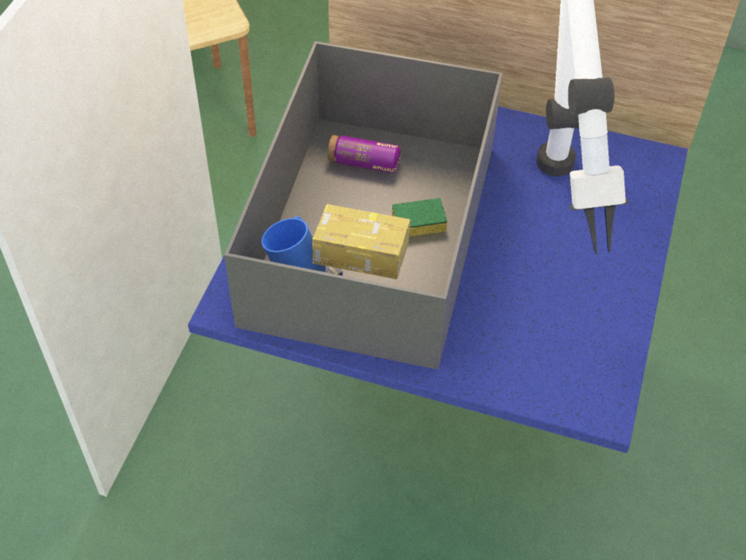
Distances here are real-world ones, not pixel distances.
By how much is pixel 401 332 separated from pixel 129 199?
2.929 ft

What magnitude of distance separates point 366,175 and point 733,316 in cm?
147.5

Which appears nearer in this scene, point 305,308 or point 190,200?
point 305,308

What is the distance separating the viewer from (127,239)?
8.504 ft

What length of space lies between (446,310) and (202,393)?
4.306 feet

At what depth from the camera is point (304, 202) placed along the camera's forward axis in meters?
2.292

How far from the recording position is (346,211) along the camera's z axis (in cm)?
201.6

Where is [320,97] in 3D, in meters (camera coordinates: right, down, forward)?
(-0.115, -0.403, 2.395)

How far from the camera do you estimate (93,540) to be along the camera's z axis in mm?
2800

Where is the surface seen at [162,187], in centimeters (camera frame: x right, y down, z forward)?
(-52.9, -23.1, 272.0)

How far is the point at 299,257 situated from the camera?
1.980 meters

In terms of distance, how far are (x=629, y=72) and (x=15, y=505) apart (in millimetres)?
1896

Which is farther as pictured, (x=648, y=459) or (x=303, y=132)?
(x=648, y=459)

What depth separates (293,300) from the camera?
6.490ft

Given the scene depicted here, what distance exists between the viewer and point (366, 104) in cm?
237.9

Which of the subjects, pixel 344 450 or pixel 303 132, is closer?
pixel 303 132

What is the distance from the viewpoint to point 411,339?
1.984 m
